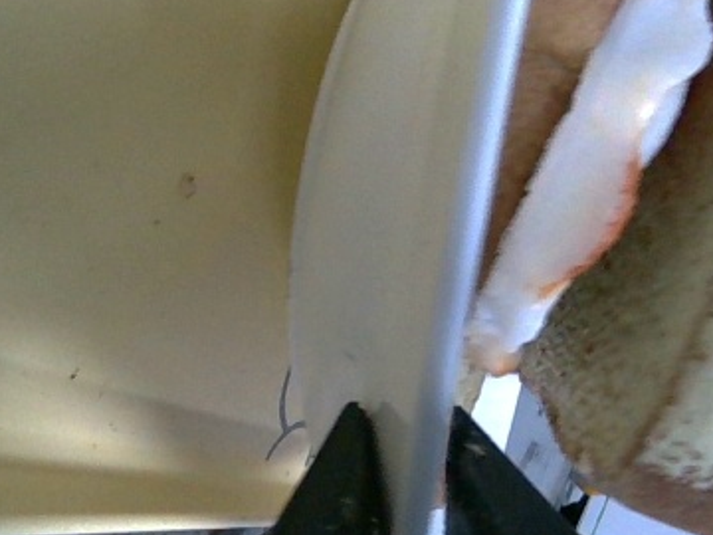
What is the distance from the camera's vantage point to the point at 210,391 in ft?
0.489

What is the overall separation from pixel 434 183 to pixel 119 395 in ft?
0.237

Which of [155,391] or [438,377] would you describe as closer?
[438,377]

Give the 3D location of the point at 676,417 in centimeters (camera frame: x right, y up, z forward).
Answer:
(4.1, -1.9, 10.2)

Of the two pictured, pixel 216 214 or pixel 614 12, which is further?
pixel 216 214

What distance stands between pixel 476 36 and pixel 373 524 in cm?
5.1

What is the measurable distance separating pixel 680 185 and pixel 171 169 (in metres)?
0.072

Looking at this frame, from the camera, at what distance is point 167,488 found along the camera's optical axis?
143mm

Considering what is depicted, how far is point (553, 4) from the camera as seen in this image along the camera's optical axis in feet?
0.280

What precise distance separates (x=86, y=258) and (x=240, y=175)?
0.032 m

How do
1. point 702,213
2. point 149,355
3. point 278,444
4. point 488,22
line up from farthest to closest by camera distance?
point 278,444 → point 149,355 → point 702,213 → point 488,22

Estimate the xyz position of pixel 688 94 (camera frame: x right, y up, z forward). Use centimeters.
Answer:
(4.3, 2.2, 10.4)

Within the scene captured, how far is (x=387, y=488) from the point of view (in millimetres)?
85

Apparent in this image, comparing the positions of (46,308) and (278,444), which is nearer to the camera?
(46,308)

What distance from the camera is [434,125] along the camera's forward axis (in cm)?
8.2

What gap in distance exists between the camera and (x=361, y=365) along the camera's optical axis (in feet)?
0.314

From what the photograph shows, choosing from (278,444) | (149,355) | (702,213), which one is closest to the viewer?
(702,213)

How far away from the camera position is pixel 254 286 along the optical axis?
0.150m

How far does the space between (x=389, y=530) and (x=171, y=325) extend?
0.064 meters

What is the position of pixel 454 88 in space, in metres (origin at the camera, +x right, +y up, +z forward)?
(0.010, 0.018, 0.079)

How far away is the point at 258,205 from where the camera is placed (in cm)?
14.2

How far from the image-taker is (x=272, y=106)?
0.442 feet

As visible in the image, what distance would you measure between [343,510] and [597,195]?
44 mm
